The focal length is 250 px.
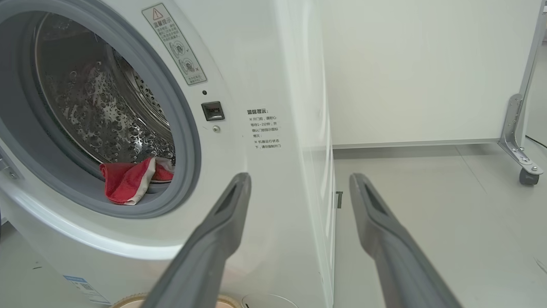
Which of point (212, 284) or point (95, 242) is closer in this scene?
point (212, 284)

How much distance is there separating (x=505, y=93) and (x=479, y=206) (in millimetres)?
359

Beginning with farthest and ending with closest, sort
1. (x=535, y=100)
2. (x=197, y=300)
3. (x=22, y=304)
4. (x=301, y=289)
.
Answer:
(x=535, y=100)
(x=22, y=304)
(x=301, y=289)
(x=197, y=300)

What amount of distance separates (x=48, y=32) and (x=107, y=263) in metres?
0.387

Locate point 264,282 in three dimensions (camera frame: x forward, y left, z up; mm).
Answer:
(402, 17, -212)

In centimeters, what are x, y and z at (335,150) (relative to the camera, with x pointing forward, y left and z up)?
(106.6, -25.9, 1.6)

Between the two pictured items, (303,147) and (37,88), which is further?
(37,88)

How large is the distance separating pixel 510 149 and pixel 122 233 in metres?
1.070

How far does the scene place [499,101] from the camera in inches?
28.83

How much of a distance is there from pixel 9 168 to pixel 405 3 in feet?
3.044

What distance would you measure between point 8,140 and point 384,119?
0.901 meters

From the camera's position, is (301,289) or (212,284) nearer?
(212,284)

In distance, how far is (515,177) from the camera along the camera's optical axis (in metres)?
0.713

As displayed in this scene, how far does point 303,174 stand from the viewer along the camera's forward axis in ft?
0.919

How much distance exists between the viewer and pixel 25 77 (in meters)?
0.384

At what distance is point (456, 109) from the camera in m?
0.775

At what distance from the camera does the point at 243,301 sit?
1.462 feet

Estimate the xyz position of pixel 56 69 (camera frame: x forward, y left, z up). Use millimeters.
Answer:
(465, 382, 149)

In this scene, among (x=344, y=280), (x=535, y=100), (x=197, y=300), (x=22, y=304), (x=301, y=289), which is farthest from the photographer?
(x=535, y=100)

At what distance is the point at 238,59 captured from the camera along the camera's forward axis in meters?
0.235

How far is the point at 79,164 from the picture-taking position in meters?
0.452

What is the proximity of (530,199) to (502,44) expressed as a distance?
1.432 ft

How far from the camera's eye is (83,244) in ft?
1.451
